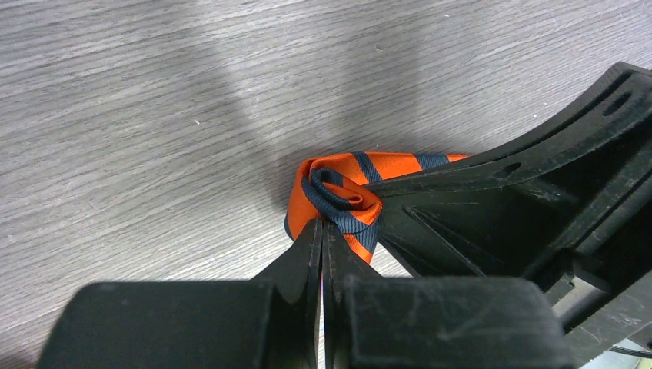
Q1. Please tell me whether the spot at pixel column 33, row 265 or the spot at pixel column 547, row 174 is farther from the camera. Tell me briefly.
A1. The spot at pixel column 33, row 265 is further away.

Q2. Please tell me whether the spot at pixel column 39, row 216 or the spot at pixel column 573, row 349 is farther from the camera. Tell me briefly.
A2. The spot at pixel column 39, row 216 is further away.

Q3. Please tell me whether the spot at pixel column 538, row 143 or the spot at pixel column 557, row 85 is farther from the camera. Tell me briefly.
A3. The spot at pixel column 557, row 85 is further away.

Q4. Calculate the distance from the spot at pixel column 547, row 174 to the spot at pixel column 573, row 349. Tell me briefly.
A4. It's about 0.056 m.

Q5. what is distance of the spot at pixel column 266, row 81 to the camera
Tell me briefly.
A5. Roughly 0.150 m from the viewpoint.

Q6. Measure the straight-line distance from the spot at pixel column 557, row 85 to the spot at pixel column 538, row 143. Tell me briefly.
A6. roughly 0.171 m

